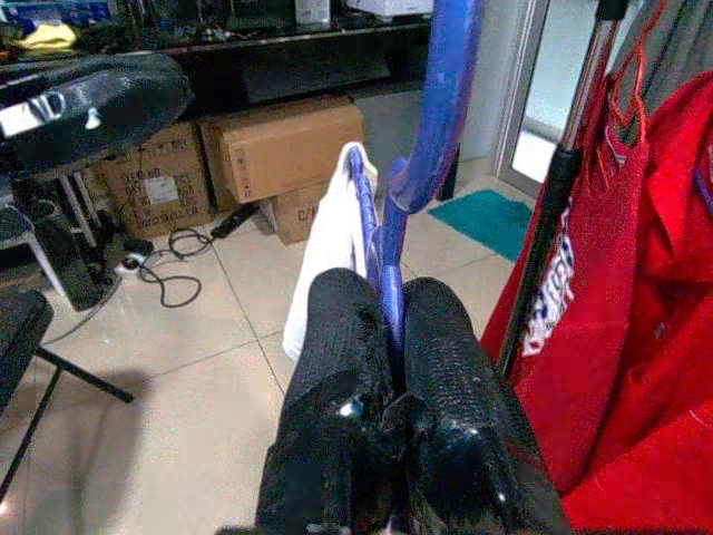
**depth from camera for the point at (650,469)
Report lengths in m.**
0.284 m, roughly.

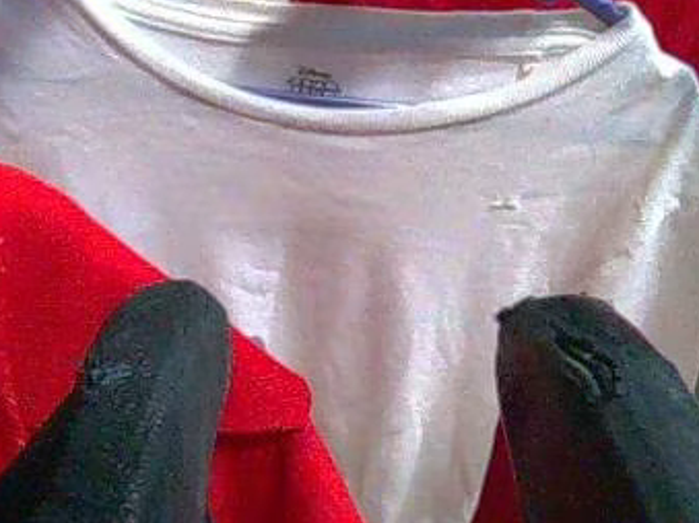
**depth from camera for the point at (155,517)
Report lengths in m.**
0.066 m, roughly.

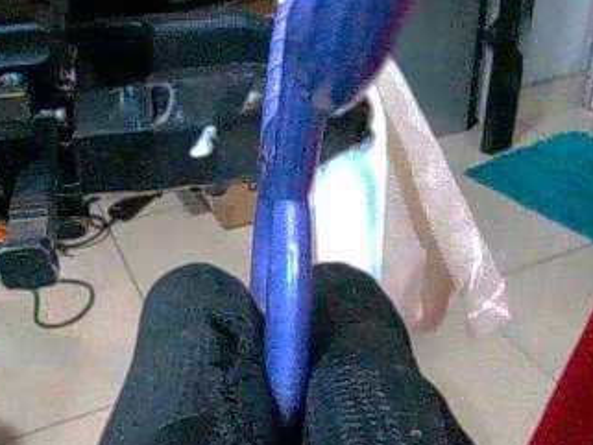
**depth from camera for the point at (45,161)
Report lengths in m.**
0.161 m, roughly.

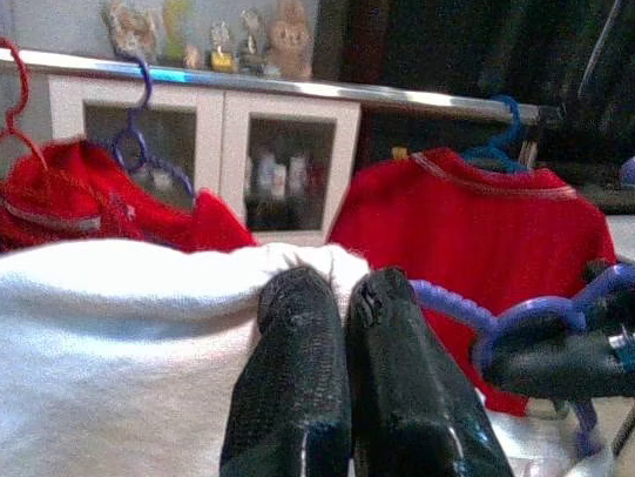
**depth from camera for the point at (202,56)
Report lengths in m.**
1.304 m, roughly.

